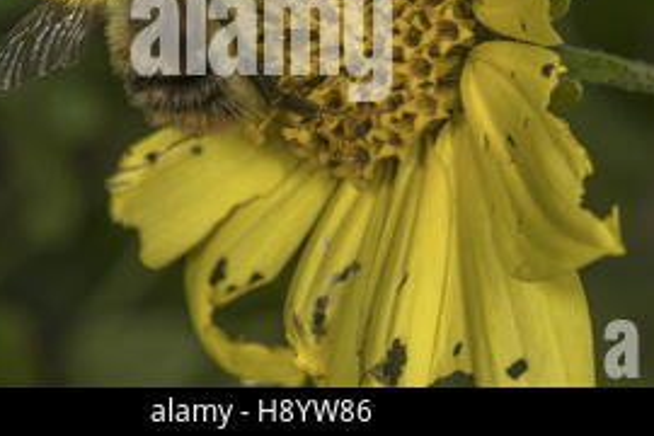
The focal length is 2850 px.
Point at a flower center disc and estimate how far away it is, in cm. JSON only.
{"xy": [420, 20], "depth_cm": 14.0}
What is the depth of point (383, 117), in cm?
14.1
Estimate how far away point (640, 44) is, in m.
0.192
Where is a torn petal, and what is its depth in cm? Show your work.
Pixel: (253, 267)
Edges: (224, 366), (289, 175)
Size in the image = √((289 − 224)² + (366 − 175)²) = 202 px
Actual size ≈ 1.0 cm
Distance from the camera = focal length × actual size / size in the image = 2850 × 1.0 / 202 = 14.1 cm
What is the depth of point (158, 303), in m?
0.191
